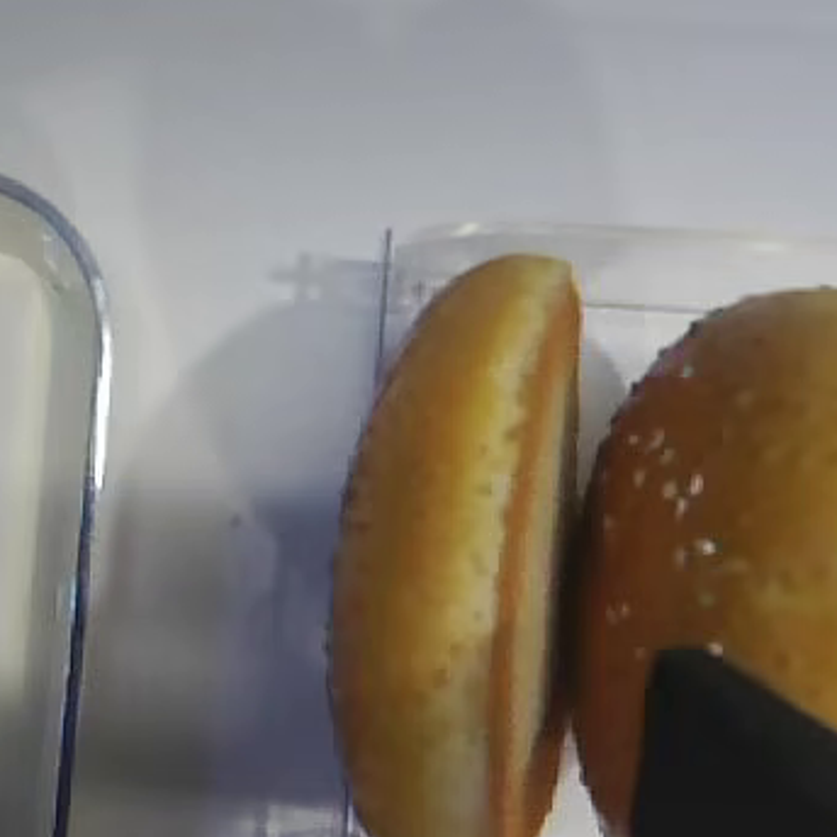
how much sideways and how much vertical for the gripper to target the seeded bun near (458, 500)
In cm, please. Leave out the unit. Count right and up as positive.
2.4, 1.3
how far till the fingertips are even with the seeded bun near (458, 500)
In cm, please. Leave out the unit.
2.3
